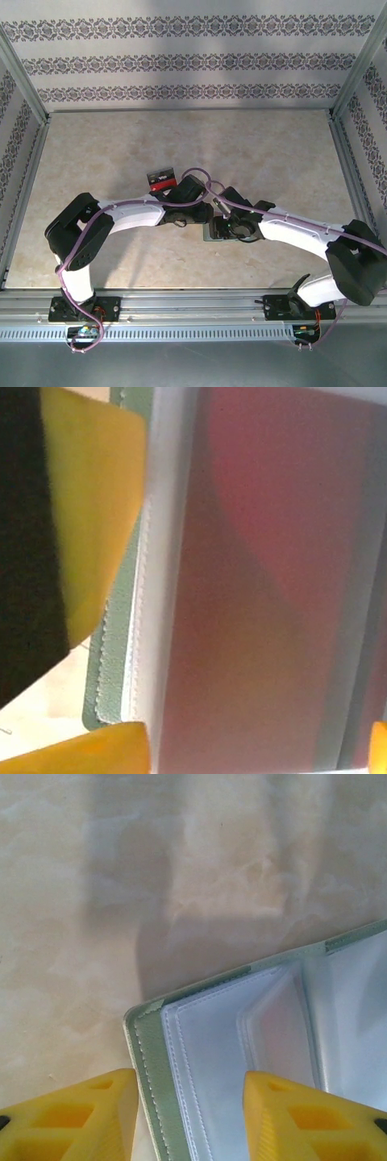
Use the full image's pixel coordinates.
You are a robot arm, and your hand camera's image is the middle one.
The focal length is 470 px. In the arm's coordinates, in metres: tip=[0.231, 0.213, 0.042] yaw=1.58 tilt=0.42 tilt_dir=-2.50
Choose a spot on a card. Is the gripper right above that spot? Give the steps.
Card: pixel (281, 576)
Where the gripper would land: (265, 737)
Offset right in the image ≈ 0.003 m
Offset up in the image ≈ 0.034 m
Image right, in the arm's axes = (cos(yaw), sin(yaw)) = (cos(1.58), sin(1.58)) = (-0.009, 1.000)
Image up, in the arm's axes = (-sin(yaw), cos(yaw)) = (-1.000, -0.009)
Move = offset right × image right + offset up × image up = 0.003 × (-0.009, 1.000) + 0.034 × (-1.000, -0.009) = (-0.034, 0.003) m
New position = tip + move = (0.231, 0.213) + (-0.034, 0.003) = (0.197, 0.216) m
Distance to move = √((-0.034)² + 0.003²) = 0.034 m
Lined up (within 0.02 m)? 0.034 ≥ 0.02, so no
